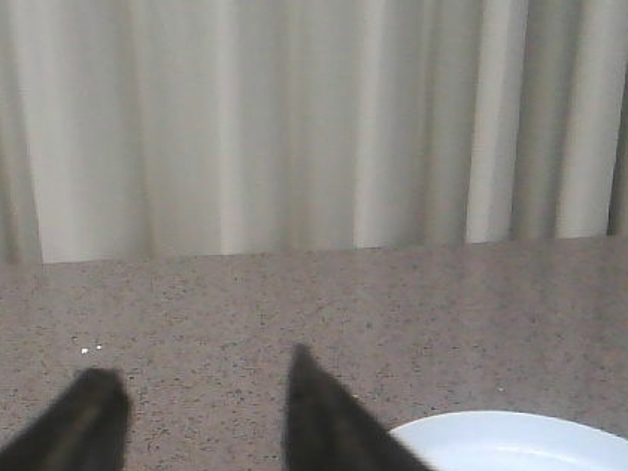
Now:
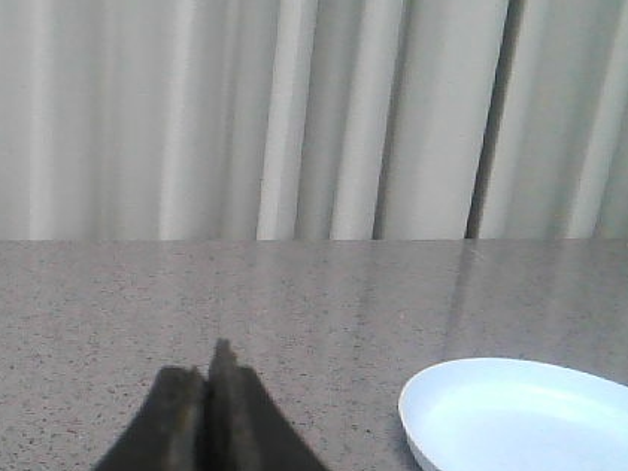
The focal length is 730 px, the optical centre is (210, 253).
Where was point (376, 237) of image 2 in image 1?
[613, 233]
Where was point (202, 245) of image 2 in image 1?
[403, 252]
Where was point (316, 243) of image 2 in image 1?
[538, 244]
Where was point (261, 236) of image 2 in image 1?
[471, 238]
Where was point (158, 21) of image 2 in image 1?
[347, 16]
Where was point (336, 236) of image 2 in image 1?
[562, 233]
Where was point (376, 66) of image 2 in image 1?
[608, 36]
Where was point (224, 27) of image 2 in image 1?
[421, 13]
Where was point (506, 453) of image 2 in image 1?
out of view
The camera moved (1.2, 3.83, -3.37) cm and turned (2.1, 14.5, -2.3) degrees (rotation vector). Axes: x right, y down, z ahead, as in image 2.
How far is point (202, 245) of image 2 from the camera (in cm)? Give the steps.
Same point in image 1: (403, 252)
Lens distortion: small
Without the rotation = (403, 252) rotated by (-2.1, -14.5, 2.3) degrees = (213, 282)
Parallax in y = 282 - 245 = 37 px
Pixels from centre = 282 - 253 = 29 px
Depth = (focal length * move down - pixels from centre * move ahead) / parallax = (730 * 3.83 - 29 * (-3.37)) / 37 = (2795.9 - (-97.73)) / 37 = 2893.63 / 37 = 78.2 cm
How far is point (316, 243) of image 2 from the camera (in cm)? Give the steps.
Same point in image 1: (538, 244)
Lens distortion: small
Without the rotation = (538, 244) rotated by (-2.1, -14.5, 2.3) degrees = (334, 279)
Parallax in y = 279 - 243 = 36 px
Pixels from centre = 279 - 253 = 26 px
Depth = (focal length * move down - pixels from centre * move ahead) / parallax = (730 * 3.83 - 26 * (-3.37)) / 36 = (2795.9 - (-87.62)) / 36 = 2883.52 / 36 = 80.1 cm
